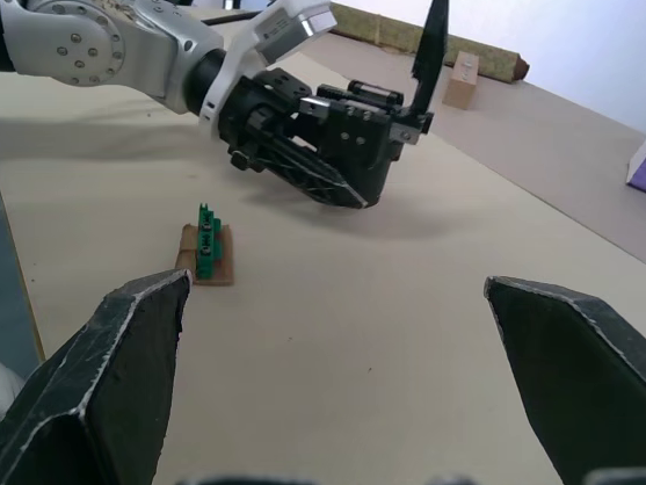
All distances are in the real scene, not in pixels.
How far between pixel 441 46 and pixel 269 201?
140mm

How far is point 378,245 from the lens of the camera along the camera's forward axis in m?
0.290

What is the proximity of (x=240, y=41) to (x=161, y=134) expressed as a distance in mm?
117

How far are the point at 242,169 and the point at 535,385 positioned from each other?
246mm

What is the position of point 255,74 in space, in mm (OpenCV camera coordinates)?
(-42, -104, 282)

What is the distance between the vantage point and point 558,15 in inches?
35.36

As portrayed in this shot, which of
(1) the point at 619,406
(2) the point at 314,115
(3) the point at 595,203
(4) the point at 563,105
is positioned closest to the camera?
(1) the point at 619,406

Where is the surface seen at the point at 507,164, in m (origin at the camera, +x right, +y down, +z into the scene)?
(0.182, -0.077, 0.451)

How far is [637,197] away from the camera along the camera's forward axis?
446 millimetres

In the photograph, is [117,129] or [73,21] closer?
[73,21]

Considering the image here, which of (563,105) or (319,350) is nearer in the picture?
(319,350)

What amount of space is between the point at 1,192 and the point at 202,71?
13.7cm

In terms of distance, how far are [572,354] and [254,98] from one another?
0.242 meters

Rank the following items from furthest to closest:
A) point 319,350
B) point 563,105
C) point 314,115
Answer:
point 563,105
point 314,115
point 319,350

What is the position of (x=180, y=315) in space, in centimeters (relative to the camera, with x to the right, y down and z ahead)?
(-3.0, 1.6, 9.7)

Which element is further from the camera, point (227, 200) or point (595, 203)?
point (595, 203)

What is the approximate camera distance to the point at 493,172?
16.85 inches

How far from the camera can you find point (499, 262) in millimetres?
302

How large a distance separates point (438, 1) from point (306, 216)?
14.4 cm

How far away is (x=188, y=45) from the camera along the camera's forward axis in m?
0.281

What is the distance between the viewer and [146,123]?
1.179 feet

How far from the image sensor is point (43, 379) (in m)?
0.061

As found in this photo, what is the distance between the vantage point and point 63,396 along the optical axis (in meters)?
0.058
